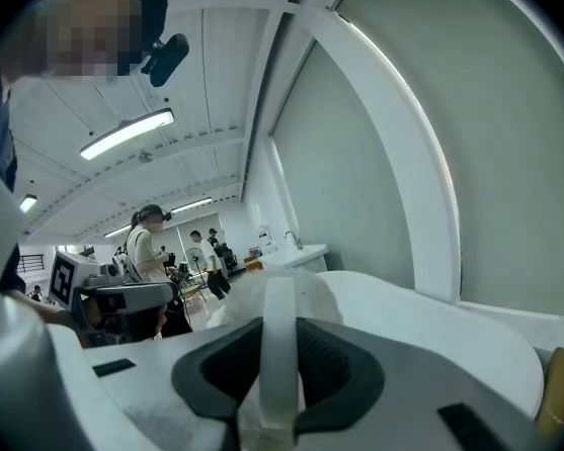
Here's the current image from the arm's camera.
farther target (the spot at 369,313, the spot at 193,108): the spot at 193,108
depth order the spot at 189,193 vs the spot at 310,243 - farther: the spot at 189,193
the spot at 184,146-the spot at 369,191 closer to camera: the spot at 369,191
